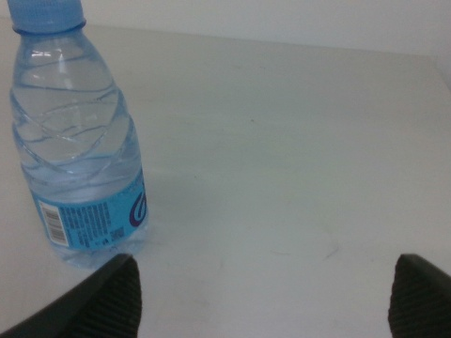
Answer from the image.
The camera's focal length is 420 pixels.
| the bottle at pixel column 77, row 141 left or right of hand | left |
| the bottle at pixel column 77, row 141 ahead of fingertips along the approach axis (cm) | 11.0 |
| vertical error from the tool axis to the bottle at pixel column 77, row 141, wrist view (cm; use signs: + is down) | -0.8 |
